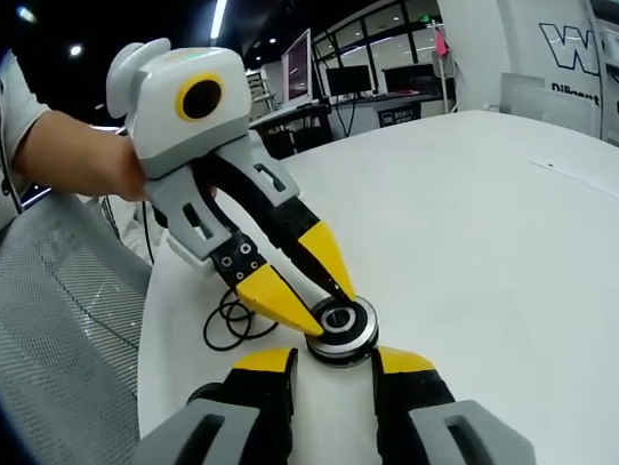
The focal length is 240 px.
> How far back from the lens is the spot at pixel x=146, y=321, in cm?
19.2 cm
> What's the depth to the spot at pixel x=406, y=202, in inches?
9.8 in
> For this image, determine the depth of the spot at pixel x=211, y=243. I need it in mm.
115 mm
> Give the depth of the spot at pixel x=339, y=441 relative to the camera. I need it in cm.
8.1 cm
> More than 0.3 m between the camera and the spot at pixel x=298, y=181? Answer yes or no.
yes
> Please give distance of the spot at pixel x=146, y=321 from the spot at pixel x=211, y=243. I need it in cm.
16.2 cm
